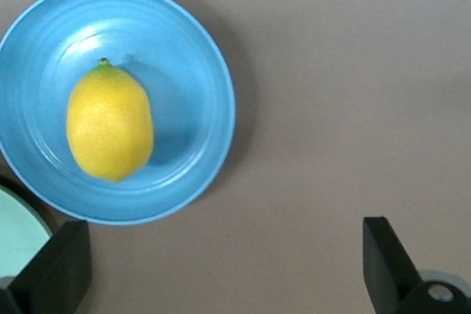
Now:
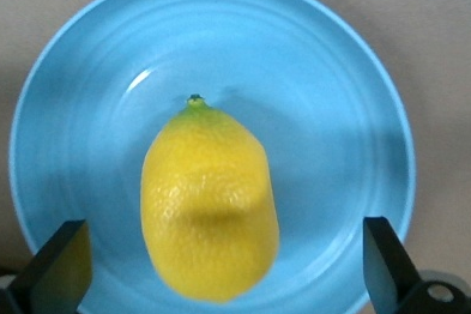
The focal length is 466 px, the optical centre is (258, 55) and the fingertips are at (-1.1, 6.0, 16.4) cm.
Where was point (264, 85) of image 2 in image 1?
[150, 54]
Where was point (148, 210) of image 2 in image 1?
[69, 122]
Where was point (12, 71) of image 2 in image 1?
out of view
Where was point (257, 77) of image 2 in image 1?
[147, 49]
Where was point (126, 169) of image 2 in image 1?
[63, 103]
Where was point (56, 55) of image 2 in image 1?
[18, 31]
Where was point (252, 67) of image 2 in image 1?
[144, 43]
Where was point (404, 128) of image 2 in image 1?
[229, 90]
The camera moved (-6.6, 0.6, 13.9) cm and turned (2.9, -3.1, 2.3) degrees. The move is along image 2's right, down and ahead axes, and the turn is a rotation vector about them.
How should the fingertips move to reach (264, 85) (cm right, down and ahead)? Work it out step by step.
Same point in image 1: (150, 54)
Lens distortion: small
Without the rotation = (150, 54) rotated by (-2.9, 3.1, -2.3) degrees = (177, 81)
Disparity in x = 177 - 264 = -87 px
Pixels from centre = 177 - 258 = -81 px
Depth = (focal length * move right - pixels from centre * move ahead) / disparity = (466 * (-6.6) - (-81) * 13.9) / (-87) = (-3075.6 - (-1125.9)) / (-87) = -1949.7 / (-87) = 22.4 cm
Right of the camera = (x - centre x) * depth / focal length = (264 - 258) * 22.4 / 466 = 0.3 cm
Down from the camera = (y - centre y) * depth / focal length = (85 - 55) * 22.4 / 466 = 1.4 cm
From the fingertips = (right, down, depth) - fingertips = (0.3, 1.4, 22.4) - (-1.1, 6.0, 16.4) = (1.4, -4.6, 6.0) cm
Between the fingers? no
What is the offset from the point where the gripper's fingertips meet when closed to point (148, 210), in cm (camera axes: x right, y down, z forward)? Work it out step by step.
Same point in image 1: (69, 122)
Lens distortion: small
Without the rotation = (69, 122) rotated by (-2.9, 3.1, -2.3) degrees = (99, 152)
Disparity in y = 152 - 210 = -58 px
Pixels from centre = 152 - 55 = 97 px
Depth = (focal length * move down - pixels from centre * move ahead) / disparity = (466 * 0.6 - 97 * 13.9) / (-58) = (279.6 - 1348.3) / (-58) = -1068.7 / (-58) = 18.4 cm
Right of the camera = (x - centre x) * depth / focal length = (148 - 258) * 18.4 / 466 = -4.3 cm
Down from the camera = (y - centre y) * depth / focal length = (210 - 55) * 18.4 / 466 = 6.1 cm
From the fingertips = (right, down, depth) - fingertips = (-4.3, 6.1, 18.4) - (-1.1, 6.0, 16.4) = (-3.2, 0.1, 2.0) cm
Between the fingers? no
